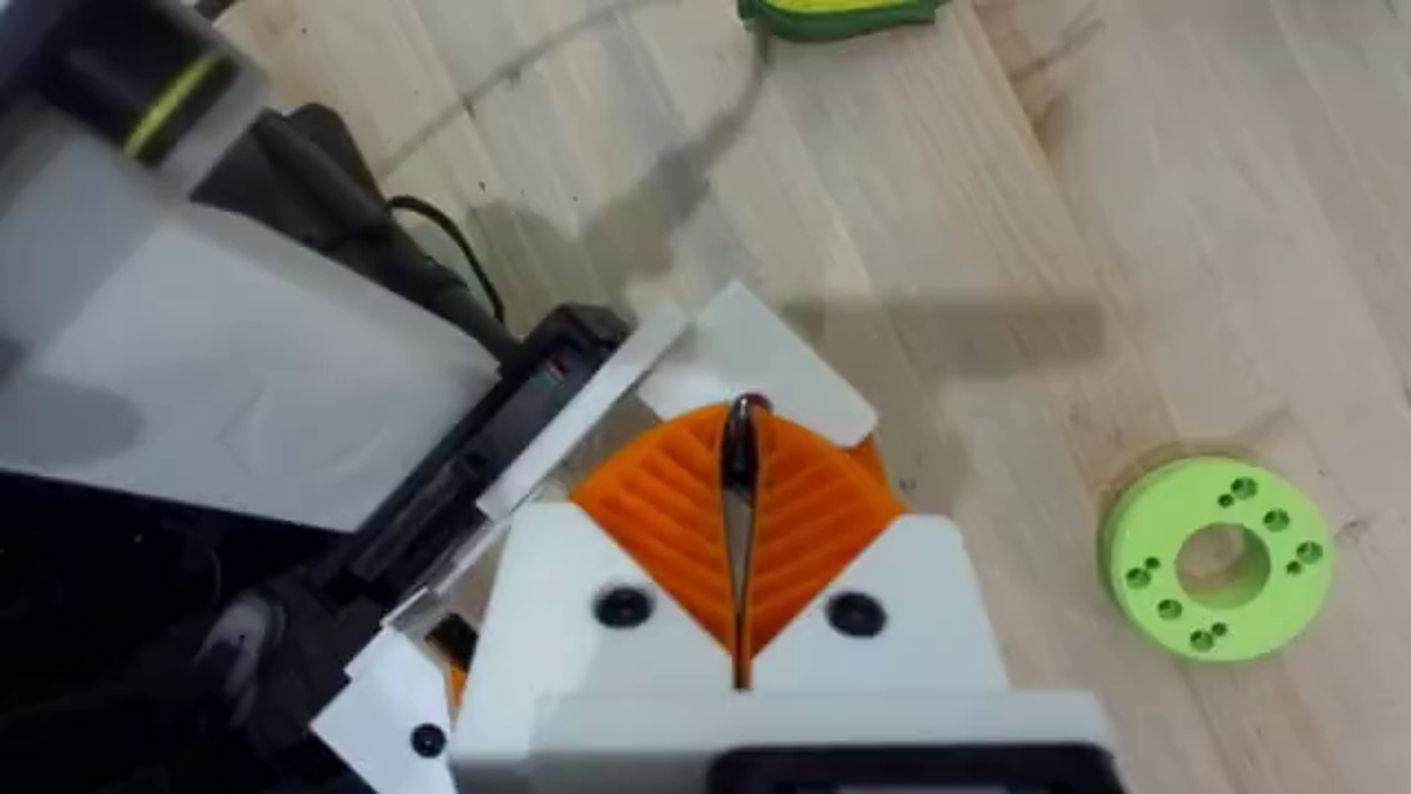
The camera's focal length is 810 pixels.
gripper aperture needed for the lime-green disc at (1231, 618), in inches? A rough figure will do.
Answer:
3 inches.
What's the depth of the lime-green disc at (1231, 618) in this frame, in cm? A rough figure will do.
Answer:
33 centimetres.
